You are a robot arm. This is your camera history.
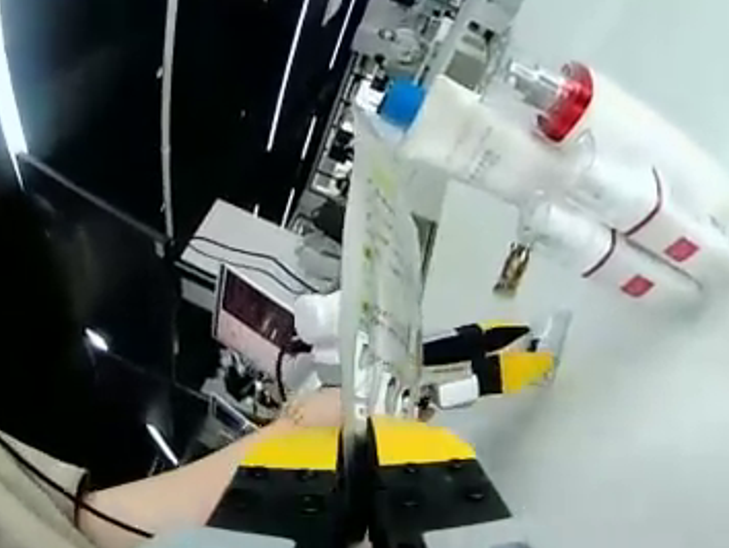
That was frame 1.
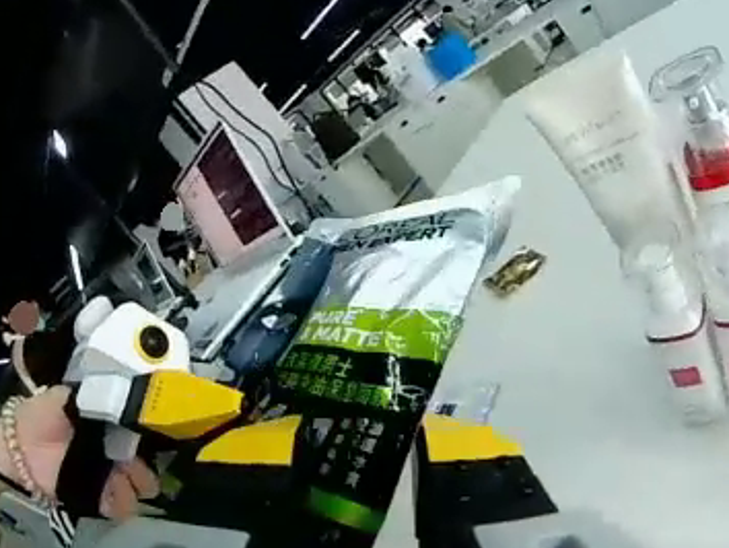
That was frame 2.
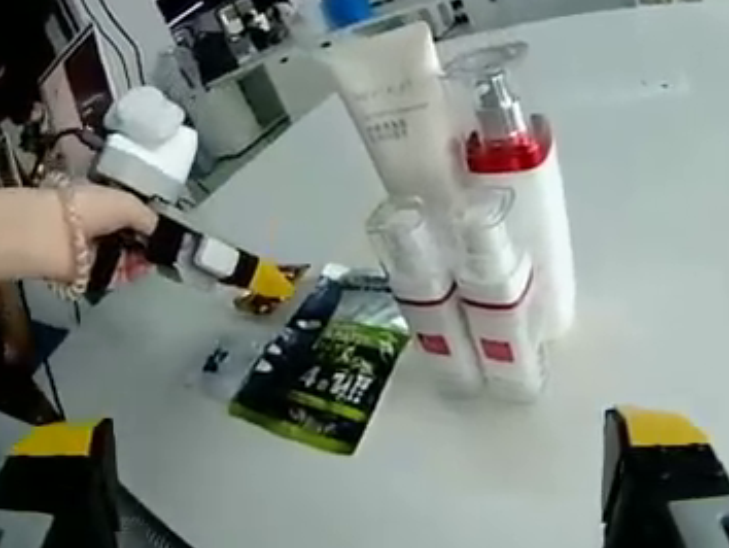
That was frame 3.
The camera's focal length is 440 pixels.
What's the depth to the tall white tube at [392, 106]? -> about 0.195 m
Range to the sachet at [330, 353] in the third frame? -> about 0.301 m
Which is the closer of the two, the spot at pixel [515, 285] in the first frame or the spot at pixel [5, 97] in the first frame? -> the spot at pixel [515, 285] in the first frame
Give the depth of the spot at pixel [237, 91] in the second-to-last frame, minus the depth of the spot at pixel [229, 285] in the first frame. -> 3.258 m
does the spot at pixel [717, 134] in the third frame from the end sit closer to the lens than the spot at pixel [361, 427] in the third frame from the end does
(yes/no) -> no
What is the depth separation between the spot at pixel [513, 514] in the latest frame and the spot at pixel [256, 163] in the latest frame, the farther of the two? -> about 0.589 m
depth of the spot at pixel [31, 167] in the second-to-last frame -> about 2.655 m
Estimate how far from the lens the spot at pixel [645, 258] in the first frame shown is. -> about 0.180 m
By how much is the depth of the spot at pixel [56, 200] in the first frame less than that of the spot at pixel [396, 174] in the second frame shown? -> 2.948 m
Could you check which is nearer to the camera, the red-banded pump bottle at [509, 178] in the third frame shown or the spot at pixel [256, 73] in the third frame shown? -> the red-banded pump bottle at [509, 178] in the third frame shown
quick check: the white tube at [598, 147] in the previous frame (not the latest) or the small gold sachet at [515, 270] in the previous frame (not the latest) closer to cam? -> the white tube
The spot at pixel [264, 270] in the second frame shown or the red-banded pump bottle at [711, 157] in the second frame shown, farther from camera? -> the spot at pixel [264, 270] in the second frame shown
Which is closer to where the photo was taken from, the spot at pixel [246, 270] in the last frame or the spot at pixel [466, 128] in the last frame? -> the spot at pixel [466, 128] in the last frame
